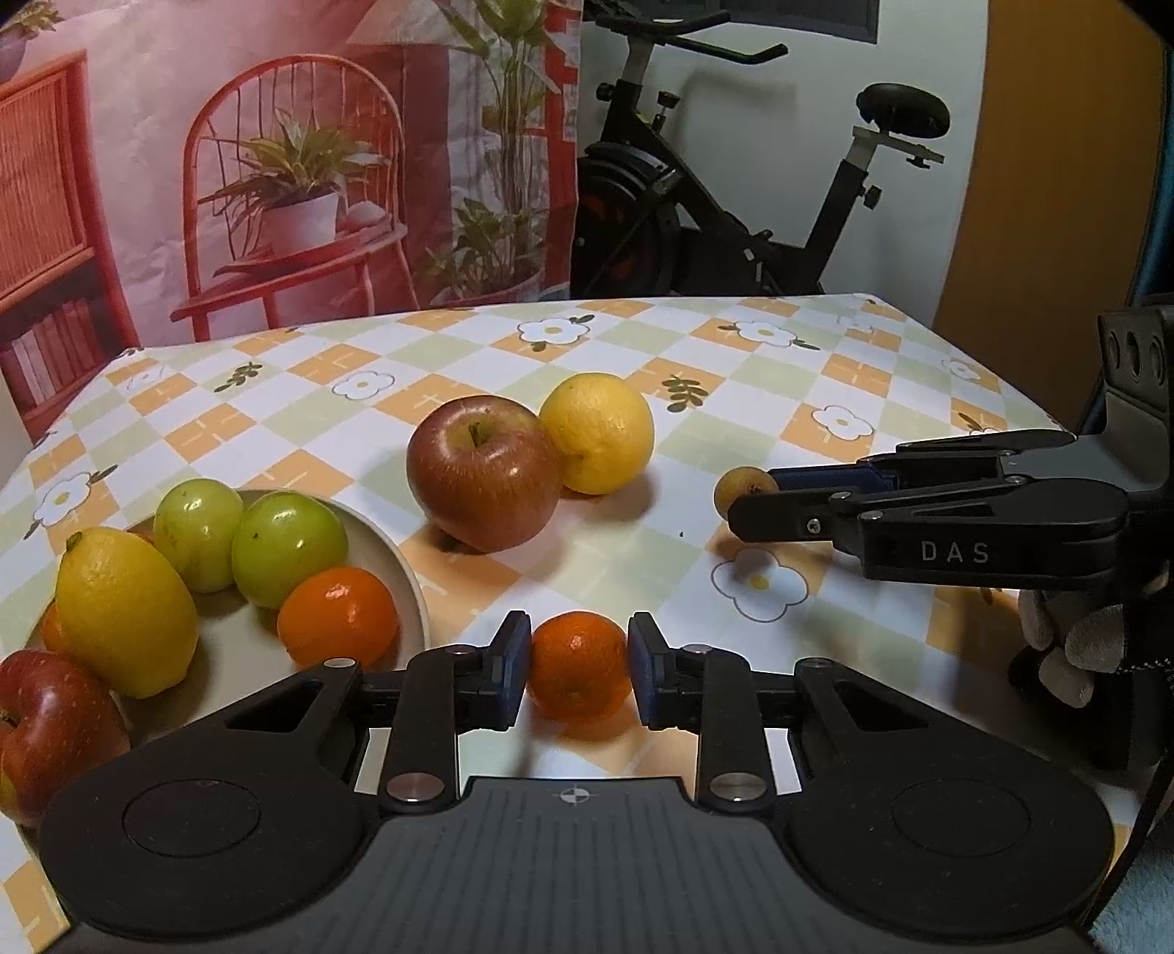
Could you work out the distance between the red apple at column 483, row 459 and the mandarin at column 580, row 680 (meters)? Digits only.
0.095

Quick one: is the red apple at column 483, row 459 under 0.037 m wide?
no

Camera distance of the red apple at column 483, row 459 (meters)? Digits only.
0.204

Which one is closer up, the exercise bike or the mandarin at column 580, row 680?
mandarin

